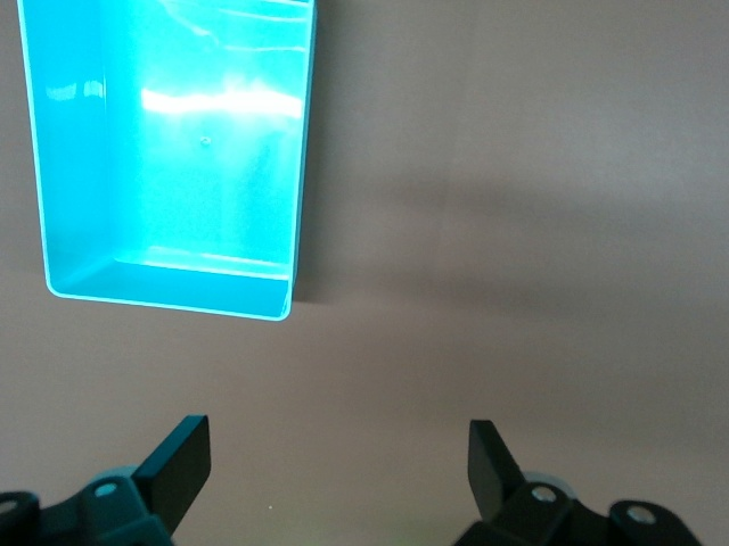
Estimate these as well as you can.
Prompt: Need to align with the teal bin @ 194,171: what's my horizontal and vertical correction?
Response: 19 centimeters to the left, 15 centimeters up

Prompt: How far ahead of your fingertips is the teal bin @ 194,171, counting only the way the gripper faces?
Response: 35 centimeters

